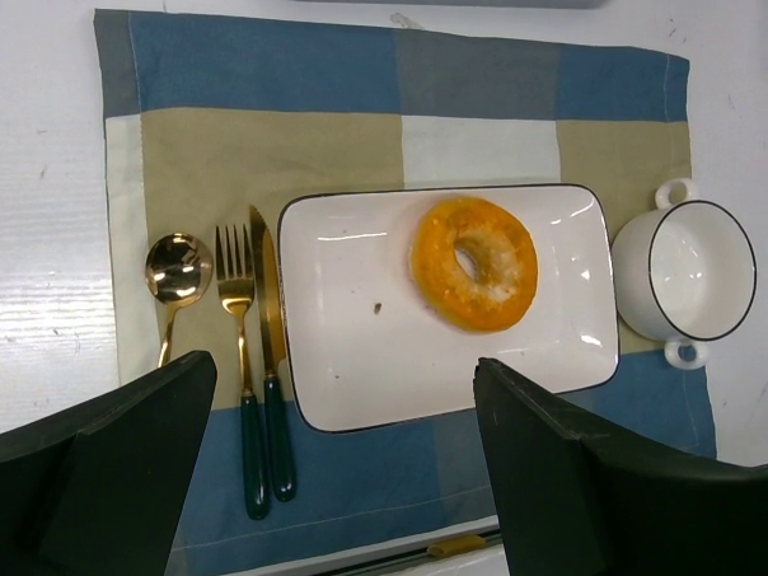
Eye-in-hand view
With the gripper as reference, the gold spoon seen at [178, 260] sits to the left.
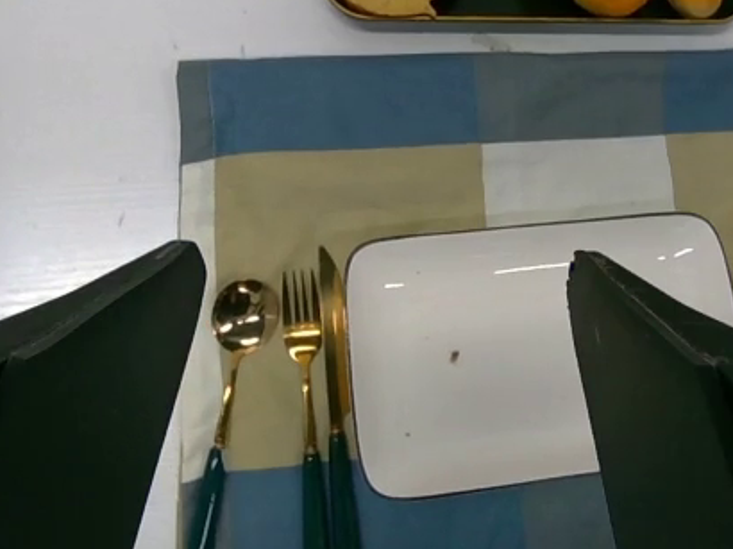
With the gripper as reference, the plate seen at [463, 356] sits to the right.
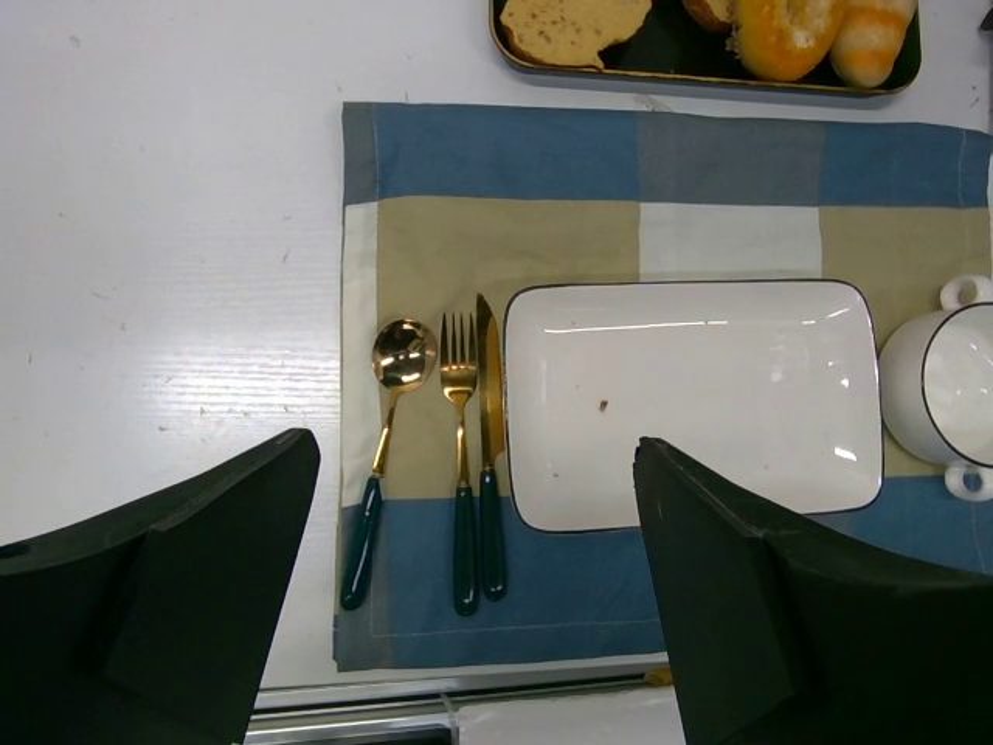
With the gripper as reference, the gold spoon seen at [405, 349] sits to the left.
